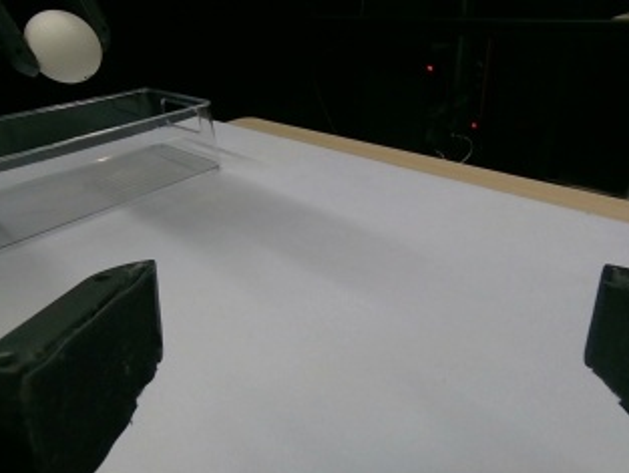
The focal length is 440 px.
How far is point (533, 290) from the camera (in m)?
0.294
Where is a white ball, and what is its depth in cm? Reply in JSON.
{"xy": [61, 37], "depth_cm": 24.8}
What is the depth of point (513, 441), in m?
0.202
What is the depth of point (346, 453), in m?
0.201
